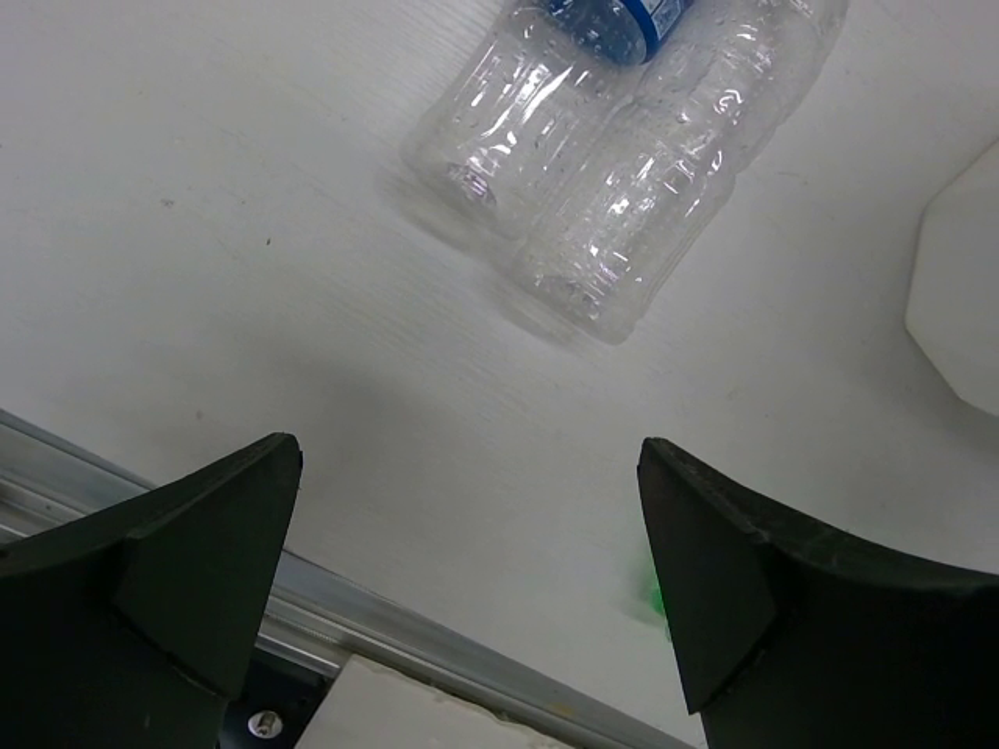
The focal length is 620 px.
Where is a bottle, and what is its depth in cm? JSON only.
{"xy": [740, 63], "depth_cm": 24.1}
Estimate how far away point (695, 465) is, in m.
0.119
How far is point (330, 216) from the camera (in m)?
0.292
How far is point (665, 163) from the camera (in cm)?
25.1
